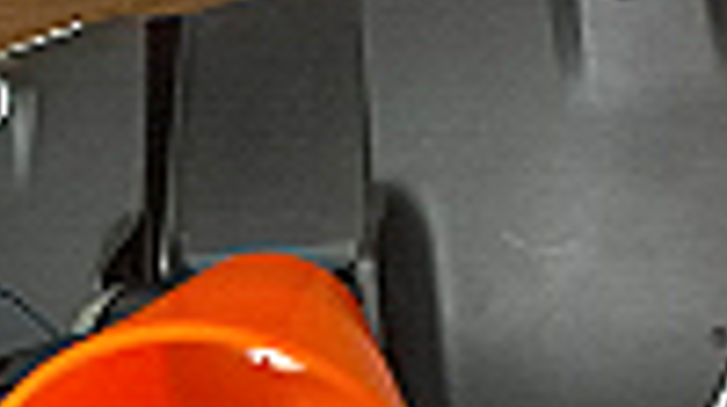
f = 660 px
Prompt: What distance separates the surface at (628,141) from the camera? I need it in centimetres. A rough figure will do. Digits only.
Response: 41

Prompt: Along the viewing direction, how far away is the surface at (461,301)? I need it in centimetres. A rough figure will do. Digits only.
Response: 42

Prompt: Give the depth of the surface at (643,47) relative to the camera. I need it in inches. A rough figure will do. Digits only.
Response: 16

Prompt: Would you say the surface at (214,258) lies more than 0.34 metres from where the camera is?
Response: Yes.

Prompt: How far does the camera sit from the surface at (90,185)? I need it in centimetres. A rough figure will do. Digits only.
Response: 53

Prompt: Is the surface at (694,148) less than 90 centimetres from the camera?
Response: Yes.

